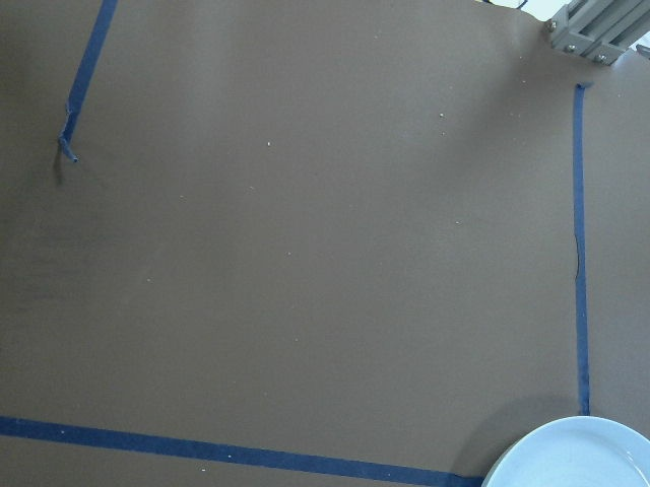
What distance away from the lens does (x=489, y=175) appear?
0.385 metres

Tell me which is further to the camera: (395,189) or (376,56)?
(376,56)

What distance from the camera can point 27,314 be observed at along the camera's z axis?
282 mm

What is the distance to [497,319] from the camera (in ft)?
1.158

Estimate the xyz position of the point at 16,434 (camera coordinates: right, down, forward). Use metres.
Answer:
(-0.174, 0.107, 0.265)

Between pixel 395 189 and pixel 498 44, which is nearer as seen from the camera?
pixel 395 189

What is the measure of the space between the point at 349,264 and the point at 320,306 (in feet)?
0.124

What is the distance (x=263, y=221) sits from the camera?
331mm

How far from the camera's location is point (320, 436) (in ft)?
0.992

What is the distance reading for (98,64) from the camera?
333 millimetres

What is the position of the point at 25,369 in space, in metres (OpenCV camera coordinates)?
(-0.175, 0.072, 0.274)

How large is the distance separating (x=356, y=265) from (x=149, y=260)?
14.0cm

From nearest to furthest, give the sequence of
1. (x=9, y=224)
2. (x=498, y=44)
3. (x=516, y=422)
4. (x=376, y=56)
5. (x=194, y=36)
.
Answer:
(x=9, y=224) < (x=516, y=422) < (x=194, y=36) < (x=376, y=56) < (x=498, y=44)

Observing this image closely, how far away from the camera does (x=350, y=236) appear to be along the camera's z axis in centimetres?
34.3

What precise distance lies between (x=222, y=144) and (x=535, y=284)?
0.260m

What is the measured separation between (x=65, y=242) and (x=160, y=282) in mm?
64

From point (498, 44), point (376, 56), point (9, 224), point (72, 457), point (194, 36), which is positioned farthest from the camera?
point (498, 44)

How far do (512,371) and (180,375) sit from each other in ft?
0.762

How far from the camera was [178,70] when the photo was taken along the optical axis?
1.135 ft

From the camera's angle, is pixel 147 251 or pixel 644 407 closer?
pixel 147 251

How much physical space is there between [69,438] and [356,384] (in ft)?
0.575

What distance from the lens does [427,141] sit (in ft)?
1.247

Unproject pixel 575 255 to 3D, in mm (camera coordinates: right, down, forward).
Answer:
(203, 7, 384)
